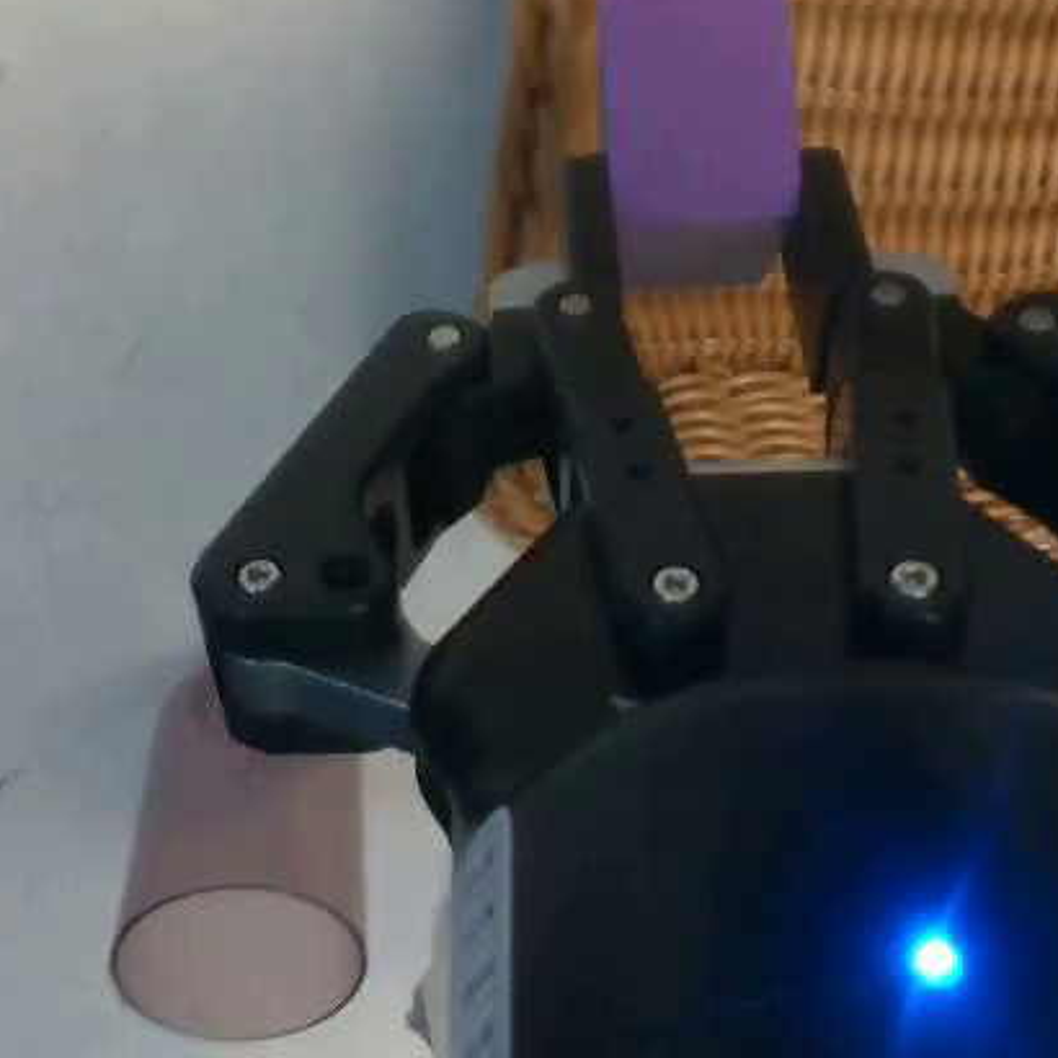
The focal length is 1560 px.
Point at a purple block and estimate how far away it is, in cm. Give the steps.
Pixel: (698, 107)
Edge pixels: (602, 131), (798, 118)
Apparent span = √((798 - 602)² + (131 - 118)²) = 196 px
Physical span ≈ 2.6 cm
Distance = focal length · physical span / apparent span = 1560 · 2.6 / 196 = 20.7 cm
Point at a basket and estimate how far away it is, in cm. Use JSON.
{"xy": [989, 52], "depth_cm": 37.8}
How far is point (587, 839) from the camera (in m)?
0.114
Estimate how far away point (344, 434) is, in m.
0.169
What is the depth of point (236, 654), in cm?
15.3
